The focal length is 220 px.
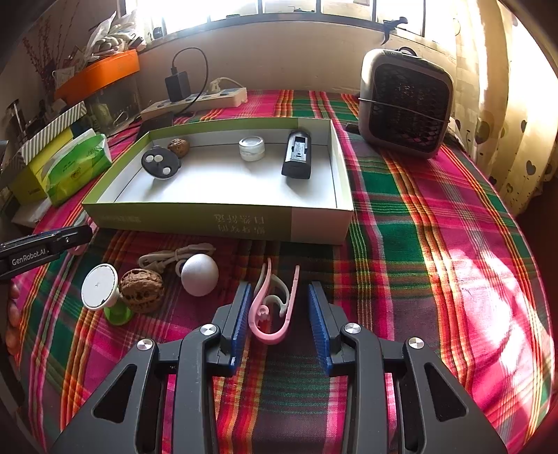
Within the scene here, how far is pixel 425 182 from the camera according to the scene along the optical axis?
19.7cm

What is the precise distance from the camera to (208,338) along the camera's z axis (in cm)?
7.0

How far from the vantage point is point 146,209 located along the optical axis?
5.43 inches

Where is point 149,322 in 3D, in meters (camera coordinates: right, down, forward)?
(-0.085, 0.058, 0.115)

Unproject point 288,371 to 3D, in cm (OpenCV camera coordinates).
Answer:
(0.6, 7.3, 9.9)

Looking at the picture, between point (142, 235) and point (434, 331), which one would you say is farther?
point (142, 235)

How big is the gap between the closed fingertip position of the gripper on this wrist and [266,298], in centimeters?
1.2

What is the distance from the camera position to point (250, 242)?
15.3cm

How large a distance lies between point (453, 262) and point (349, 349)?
13.5cm

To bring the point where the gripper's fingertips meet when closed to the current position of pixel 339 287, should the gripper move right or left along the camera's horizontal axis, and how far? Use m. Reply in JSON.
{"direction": "right", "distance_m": 0.037}

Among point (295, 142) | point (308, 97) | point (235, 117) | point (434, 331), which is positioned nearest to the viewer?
point (434, 331)

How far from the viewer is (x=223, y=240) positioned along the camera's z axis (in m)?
0.155

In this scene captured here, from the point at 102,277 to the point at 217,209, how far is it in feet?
0.301

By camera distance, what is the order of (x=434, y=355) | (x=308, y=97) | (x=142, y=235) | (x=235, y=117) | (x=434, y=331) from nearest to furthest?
(x=434, y=355) → (x=434, y=331) → (x=142, y=235) → (x=235, y=117) → (x=308, y=97)

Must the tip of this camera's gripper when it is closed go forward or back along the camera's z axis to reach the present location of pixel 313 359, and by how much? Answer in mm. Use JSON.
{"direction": "back", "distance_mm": 27}

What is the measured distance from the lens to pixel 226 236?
0.155 m

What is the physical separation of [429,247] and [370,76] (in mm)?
191

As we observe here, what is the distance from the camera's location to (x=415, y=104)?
6.80 inches

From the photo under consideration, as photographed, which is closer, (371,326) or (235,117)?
(371,326)

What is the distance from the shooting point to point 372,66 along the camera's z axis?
16.5 centimetres

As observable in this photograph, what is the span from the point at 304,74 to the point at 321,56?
67 mm

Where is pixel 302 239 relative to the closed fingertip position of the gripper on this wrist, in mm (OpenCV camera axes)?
(16, -33, 17)

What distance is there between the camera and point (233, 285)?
133 millimetres

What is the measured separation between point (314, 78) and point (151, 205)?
509mm

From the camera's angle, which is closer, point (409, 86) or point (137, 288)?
point (137, 288)

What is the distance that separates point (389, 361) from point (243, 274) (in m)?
0.102

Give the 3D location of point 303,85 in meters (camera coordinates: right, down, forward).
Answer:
(0.066, -0.380, 0.449)
